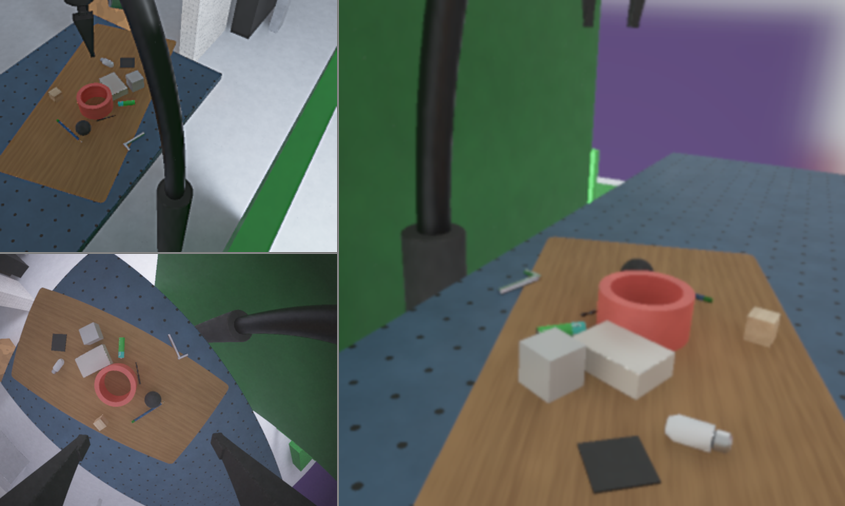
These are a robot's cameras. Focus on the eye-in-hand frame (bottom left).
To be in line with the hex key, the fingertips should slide 0.065 meters right.
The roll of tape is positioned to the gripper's left.
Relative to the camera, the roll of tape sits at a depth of 0.381 meters.
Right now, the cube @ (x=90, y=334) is 0.305 meters from the gripper tips.
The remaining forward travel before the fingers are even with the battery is 0.284 meters.
